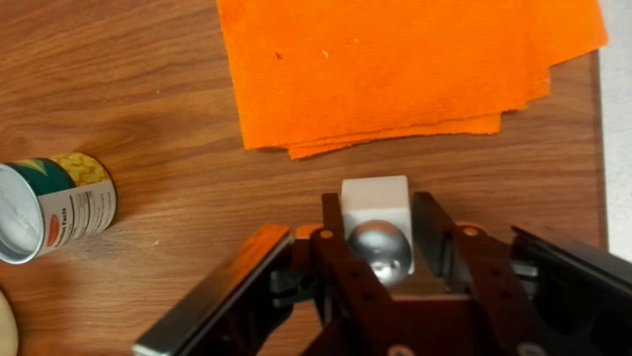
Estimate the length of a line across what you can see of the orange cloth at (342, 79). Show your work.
Physical span ~ 17.0 cm
Opposite edges: (232, 79), (548, 79)
Span in pixels = 548 - 232 = 316 px
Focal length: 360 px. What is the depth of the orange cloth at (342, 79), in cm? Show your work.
Distance = focal length * physical span / span in pixels = 360 * 17.0 / 316 = 19.4 cm
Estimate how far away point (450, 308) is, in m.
0.093
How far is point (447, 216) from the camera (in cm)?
14.2
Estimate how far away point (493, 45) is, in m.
0.181
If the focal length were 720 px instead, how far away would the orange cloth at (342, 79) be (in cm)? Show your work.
Distance = focal length * physical span / span in pixels = 720 * 17.0 / 316 = 38.7 cm
